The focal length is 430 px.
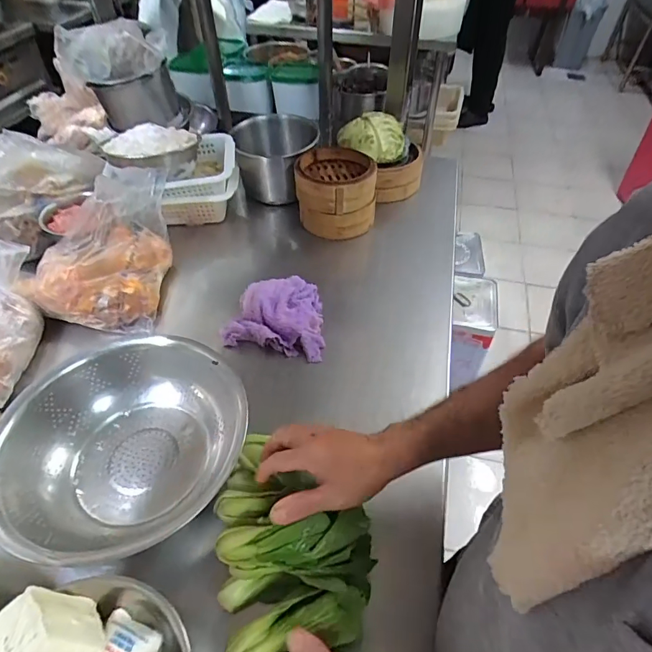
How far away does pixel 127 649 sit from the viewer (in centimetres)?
36.6

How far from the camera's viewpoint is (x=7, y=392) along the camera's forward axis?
548mm

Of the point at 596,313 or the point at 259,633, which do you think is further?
the point at 259,633

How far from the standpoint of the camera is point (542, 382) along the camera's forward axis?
22.1 cm

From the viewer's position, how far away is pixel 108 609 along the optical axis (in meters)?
0.392

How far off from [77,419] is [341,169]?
617 millimetres

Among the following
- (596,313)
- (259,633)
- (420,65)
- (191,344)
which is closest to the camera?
(596,313)

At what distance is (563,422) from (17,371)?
2.088 ft

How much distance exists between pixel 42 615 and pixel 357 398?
397mm

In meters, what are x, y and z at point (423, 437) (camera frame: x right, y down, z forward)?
(0.089, 0.101, 0.388)

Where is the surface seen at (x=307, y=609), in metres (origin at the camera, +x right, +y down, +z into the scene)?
(-0.016, 0.249, 0.377)

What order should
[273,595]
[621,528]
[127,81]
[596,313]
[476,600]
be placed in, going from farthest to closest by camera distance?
1. [127,81]
2. [273,595]
3. [476,600]
4. [596,313]
5. [621,528]

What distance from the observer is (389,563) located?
520 millimetres

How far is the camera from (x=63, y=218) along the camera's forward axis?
29.07 inches

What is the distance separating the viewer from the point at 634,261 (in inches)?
7.01

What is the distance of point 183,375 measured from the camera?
1.823 feet

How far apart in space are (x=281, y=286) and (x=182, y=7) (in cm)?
106.6

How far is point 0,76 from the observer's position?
181.4 centimetres

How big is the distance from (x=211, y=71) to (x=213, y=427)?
87.7 centimetres

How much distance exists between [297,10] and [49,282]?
6.016 ft

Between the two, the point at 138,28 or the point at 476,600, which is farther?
the point at 138,28

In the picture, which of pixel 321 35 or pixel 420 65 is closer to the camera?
pixel 321 35

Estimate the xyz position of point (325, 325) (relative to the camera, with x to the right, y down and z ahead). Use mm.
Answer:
(-1, 0, 664)
